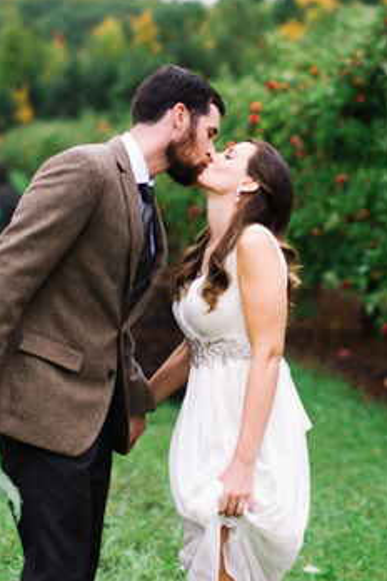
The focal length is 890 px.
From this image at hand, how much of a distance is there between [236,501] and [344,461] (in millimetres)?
3962

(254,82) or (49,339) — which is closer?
(49,339)

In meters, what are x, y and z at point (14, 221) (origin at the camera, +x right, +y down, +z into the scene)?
(-0.53, -0.21, 2.61)

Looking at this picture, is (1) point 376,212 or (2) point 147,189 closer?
(2) point 147,189

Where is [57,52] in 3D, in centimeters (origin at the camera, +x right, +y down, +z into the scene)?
(-1101, -1925, 7093)

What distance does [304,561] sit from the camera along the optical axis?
472cm

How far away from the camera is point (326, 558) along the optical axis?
15.7ft

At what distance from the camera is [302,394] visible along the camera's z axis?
27.5 feet

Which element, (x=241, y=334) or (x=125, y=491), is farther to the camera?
(x=125, y=491)

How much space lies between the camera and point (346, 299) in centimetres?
1393

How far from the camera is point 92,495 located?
2.95m

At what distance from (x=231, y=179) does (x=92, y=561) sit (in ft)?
4.55

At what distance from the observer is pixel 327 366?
9852 millimetres

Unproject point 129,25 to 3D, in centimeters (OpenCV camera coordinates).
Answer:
(-551, -2271, 7527)

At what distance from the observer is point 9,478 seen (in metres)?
2.71

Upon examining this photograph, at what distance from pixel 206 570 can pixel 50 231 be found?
1.16 metres

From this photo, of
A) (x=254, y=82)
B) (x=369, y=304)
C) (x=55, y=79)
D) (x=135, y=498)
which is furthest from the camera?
(x=55, y=79)

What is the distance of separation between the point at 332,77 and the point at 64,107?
1770 inches

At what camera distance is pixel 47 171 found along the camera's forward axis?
2643 millimetres

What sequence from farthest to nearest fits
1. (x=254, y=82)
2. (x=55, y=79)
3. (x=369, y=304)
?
1. (x=55, y=79)
2. (x=254, y=82)
3. (x=369, y=304)

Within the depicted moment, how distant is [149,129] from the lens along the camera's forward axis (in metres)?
2.87

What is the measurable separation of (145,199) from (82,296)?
419 mm

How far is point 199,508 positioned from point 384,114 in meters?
7.08
